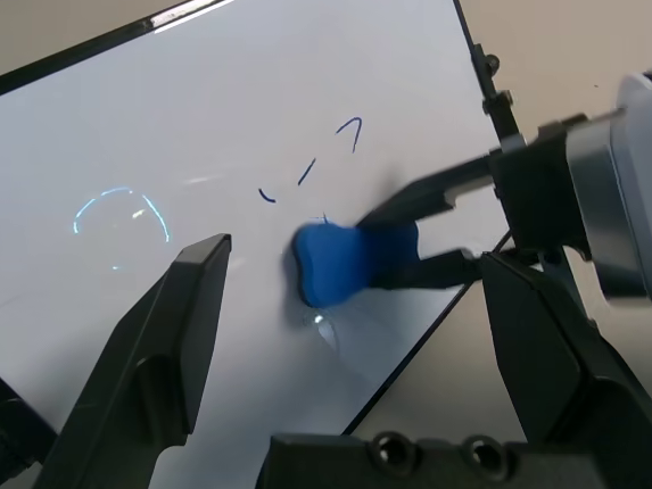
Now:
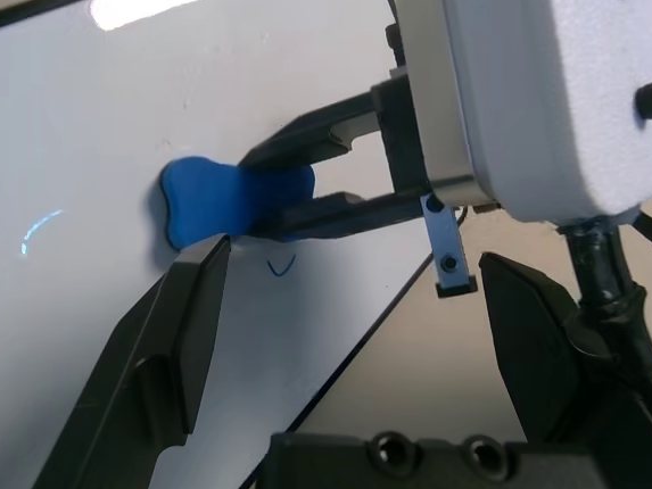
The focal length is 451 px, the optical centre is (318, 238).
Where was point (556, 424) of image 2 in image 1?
on the gripper
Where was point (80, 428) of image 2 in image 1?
on the gripper
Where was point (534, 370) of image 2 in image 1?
on the gripper
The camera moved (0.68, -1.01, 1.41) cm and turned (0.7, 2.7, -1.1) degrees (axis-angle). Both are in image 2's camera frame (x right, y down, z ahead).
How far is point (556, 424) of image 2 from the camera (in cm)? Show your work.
Match in image 1: it moves with the camera, so can't triangulate
Estimated depth ≈ 8.9 cm
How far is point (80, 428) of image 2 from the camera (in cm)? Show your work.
Match in image 1: it moves with the camera, so can't triangulate
Estimated depth ≈ 6.4 cm
